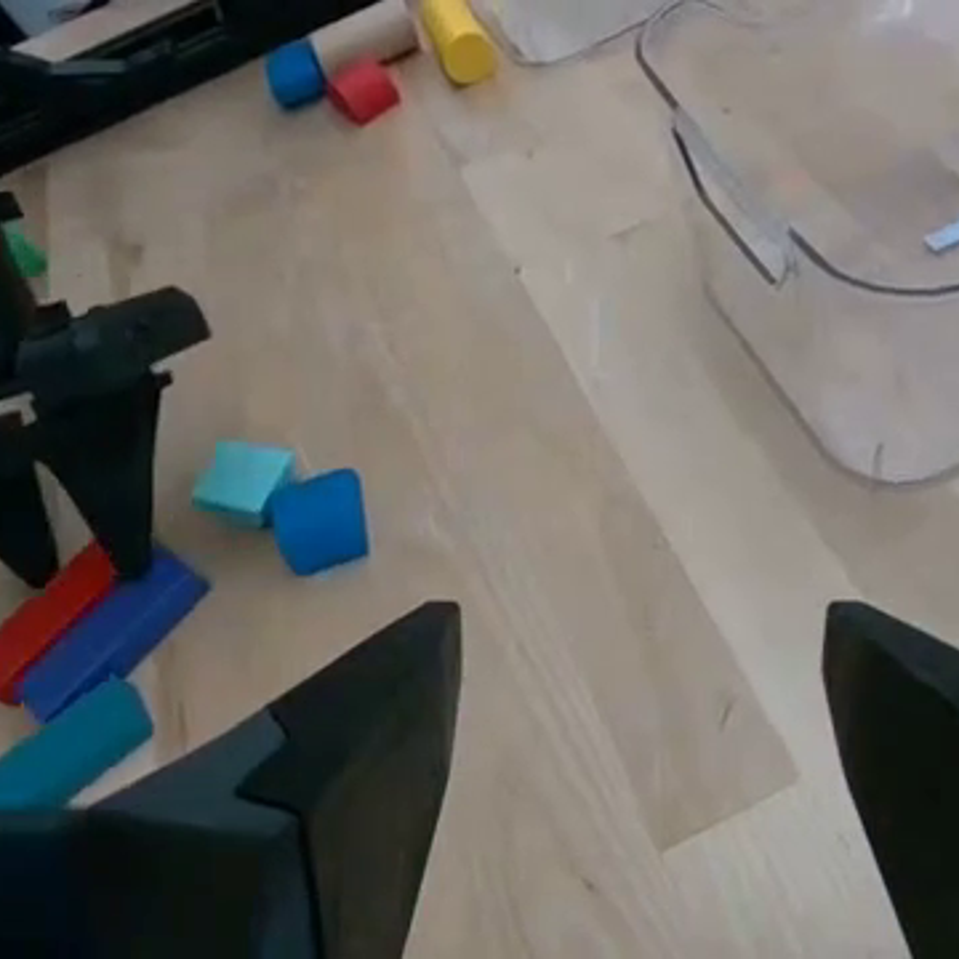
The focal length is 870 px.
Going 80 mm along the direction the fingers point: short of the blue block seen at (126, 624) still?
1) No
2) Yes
2

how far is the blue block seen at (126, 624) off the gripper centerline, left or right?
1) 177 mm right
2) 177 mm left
2

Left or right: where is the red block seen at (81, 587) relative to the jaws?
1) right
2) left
2

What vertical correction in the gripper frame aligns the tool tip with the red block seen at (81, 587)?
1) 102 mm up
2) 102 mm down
2

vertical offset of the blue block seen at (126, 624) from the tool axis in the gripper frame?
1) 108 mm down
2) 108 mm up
1

